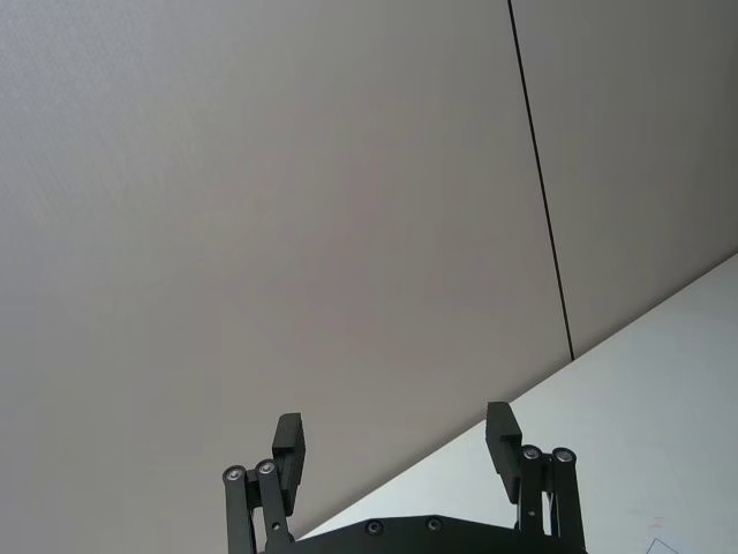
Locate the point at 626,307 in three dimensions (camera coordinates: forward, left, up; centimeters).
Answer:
(55.1, -31.2, -4.6)

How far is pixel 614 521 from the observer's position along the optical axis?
0.320 m

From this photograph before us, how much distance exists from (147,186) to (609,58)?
47.4cm

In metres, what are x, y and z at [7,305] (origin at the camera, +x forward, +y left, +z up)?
(0.271, 0.219, -0.021)

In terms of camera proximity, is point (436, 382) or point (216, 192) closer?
point (216, 192)

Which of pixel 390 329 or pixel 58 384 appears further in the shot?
pixel 390 329

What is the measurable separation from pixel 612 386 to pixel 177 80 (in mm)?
465

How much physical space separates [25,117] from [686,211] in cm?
68.8

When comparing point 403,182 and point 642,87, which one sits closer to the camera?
point 403,182

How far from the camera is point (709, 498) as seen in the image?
0.322 metres

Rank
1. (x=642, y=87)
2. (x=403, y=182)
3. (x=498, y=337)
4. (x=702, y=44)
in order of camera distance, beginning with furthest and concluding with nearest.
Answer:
(x=702, y=44)
(x=642, y=87)
(x=498, y=337)
(x=403, y=182)

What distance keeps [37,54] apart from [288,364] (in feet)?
0.842

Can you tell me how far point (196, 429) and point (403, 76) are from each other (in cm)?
31.9

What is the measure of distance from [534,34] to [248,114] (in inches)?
11.44

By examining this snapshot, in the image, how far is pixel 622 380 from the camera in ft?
1.486

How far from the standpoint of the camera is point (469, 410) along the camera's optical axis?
0.452 metres

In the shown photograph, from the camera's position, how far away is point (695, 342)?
1.593ft

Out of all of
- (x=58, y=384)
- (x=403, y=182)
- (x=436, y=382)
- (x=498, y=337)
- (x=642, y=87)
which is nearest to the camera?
(x=58, y=384)

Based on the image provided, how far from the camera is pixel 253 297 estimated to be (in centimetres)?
33.9

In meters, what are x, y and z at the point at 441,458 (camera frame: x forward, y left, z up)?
(0.414, -0.064, -0.172)

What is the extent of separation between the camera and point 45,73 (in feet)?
0.870

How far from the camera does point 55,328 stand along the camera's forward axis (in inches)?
11.16

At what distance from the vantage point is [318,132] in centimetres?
34.7
